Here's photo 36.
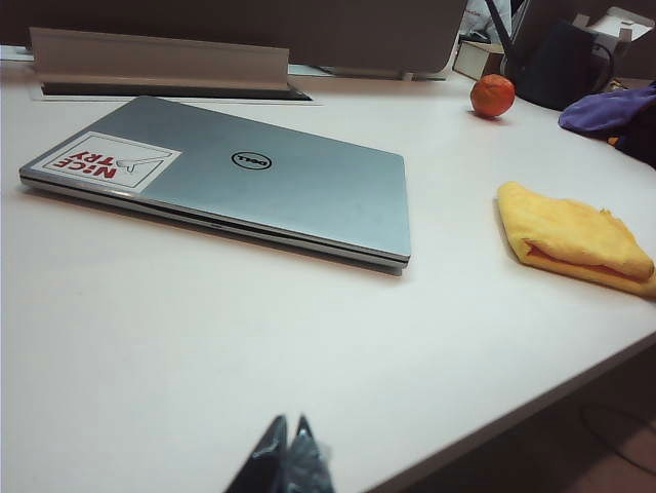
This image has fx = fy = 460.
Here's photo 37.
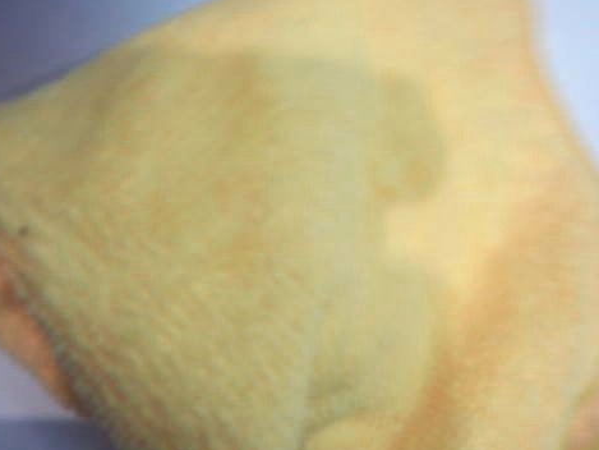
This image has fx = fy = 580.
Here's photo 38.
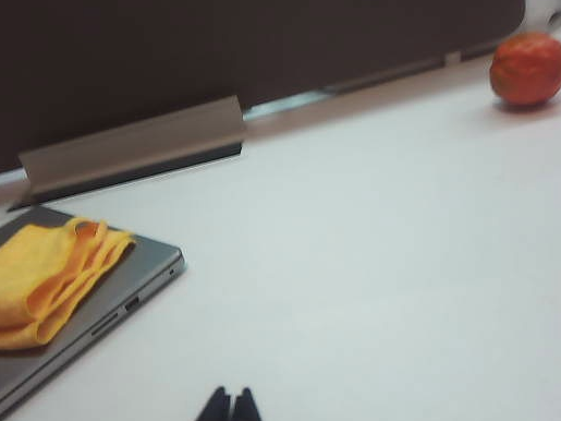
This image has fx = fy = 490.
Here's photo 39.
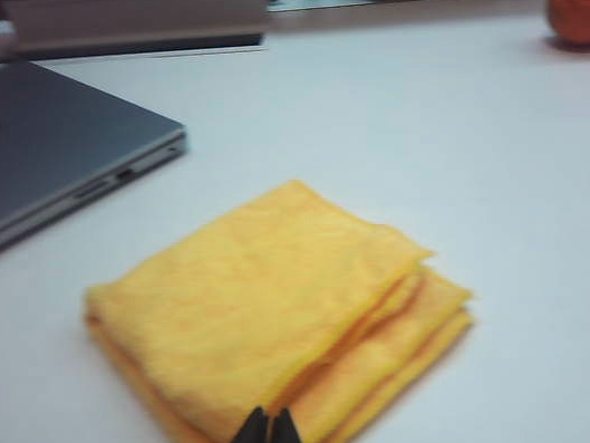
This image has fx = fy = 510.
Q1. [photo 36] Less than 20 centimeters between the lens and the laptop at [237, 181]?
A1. Nope

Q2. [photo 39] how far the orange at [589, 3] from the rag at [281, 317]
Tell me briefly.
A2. Estimated: 44.2 centimeters.

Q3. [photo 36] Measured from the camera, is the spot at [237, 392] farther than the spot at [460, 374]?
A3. Nope

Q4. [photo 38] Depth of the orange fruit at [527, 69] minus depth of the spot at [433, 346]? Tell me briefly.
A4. Roughly 20.5 centimeters.

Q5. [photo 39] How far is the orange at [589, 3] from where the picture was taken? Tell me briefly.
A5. Roughly 47.0 centimeters from the viewpoint.

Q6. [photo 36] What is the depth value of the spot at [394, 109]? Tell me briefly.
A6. That's 81.0 centimeters.

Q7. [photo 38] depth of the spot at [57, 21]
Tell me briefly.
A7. It's 70.1 centimeters away.

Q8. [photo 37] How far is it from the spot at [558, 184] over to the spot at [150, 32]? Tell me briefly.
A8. Looks like 12.0 centimeters.

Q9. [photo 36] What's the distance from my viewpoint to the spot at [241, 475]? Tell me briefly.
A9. Its depth is about 20.0 centimeters.

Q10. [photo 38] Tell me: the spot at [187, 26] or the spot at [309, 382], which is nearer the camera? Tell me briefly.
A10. That's the spot at [309, 382].

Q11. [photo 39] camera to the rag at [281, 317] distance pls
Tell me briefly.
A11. It's roughly 24.3 centimeters from the lens.

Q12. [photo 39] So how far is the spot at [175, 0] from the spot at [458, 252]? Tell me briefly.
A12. Around 56.6 centimeters.

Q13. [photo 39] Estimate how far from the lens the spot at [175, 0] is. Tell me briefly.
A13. Approximately 69.1 centimeters.

